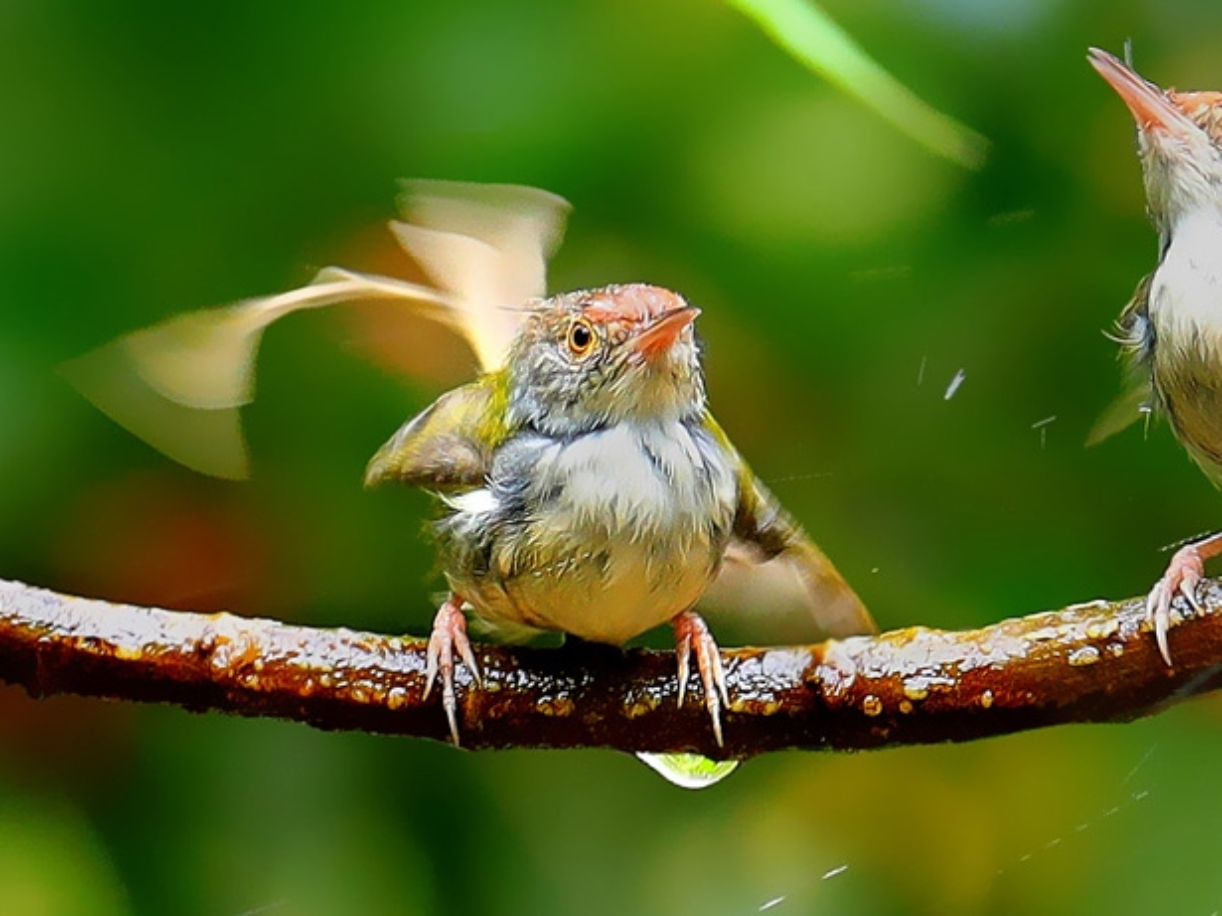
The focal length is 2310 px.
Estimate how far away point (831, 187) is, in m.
0.362
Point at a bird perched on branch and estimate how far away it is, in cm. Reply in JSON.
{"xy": [529, 448], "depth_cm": 30.2}
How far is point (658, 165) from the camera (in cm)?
35.9
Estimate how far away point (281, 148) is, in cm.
36.1
